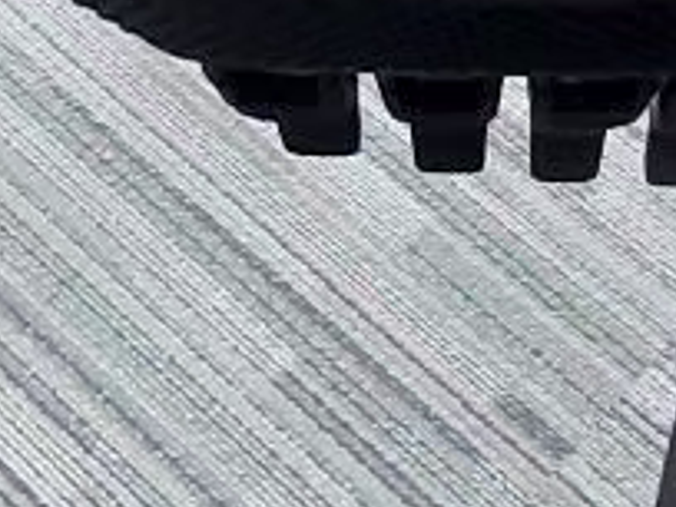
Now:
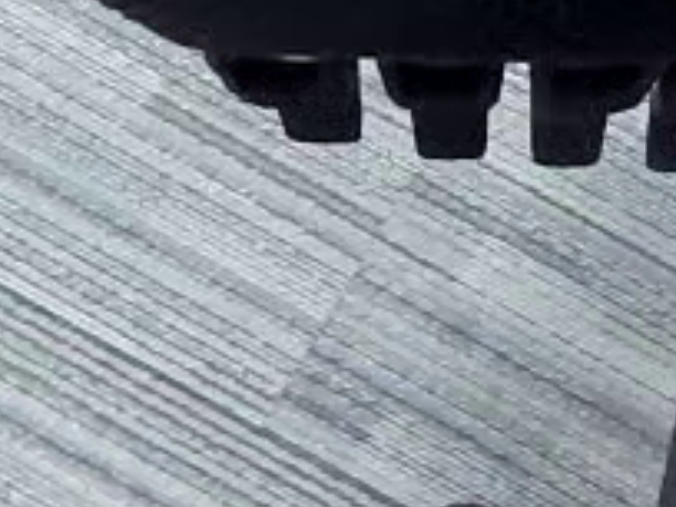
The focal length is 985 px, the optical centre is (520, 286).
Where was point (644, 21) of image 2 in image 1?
on the gripper
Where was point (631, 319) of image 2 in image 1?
out of view
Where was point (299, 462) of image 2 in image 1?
out of view
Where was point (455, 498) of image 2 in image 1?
out of view
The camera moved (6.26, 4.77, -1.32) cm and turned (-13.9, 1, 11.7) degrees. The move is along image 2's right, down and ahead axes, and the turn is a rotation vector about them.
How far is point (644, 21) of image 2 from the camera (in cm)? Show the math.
In image 1: it moves with the camera, so can't triangulate
Estimated depth ≈ 6.8 cm
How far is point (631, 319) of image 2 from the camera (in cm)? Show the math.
In image 1: out of view, so can't triangulate
Estimated depth ≈ 54.7 cm
